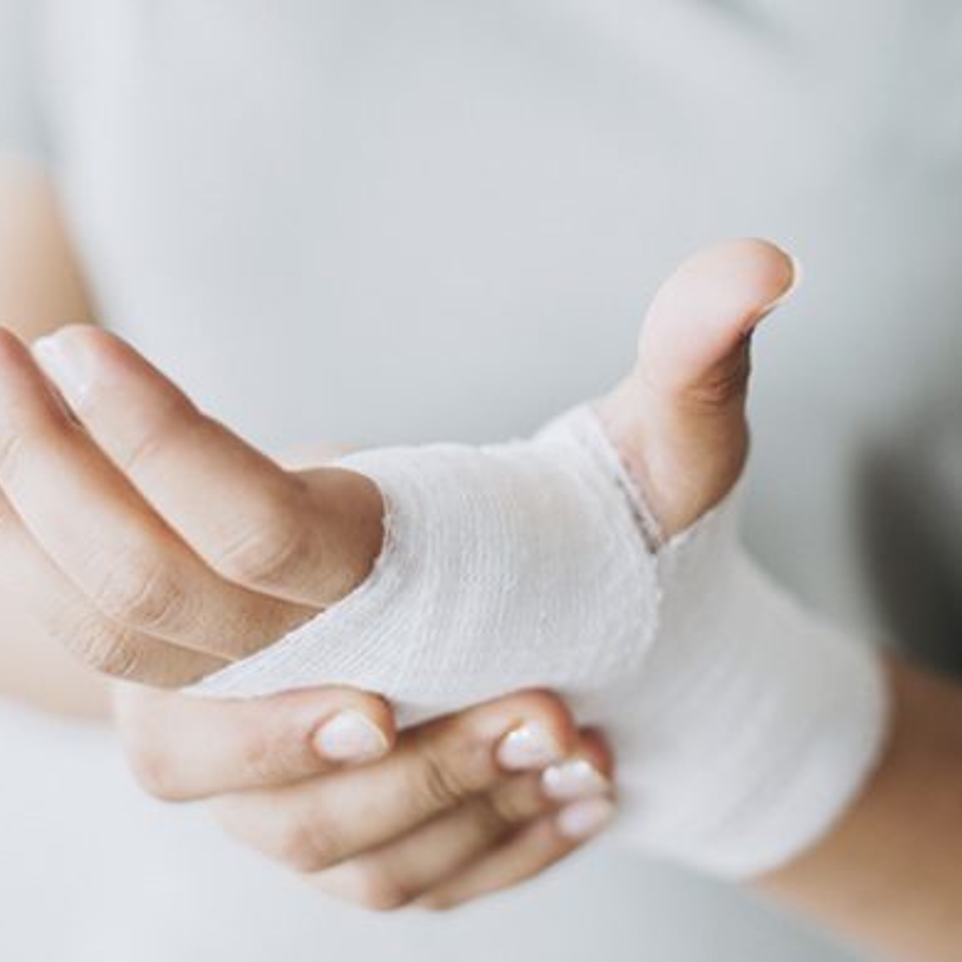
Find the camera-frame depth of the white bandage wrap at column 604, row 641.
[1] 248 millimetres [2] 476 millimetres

2

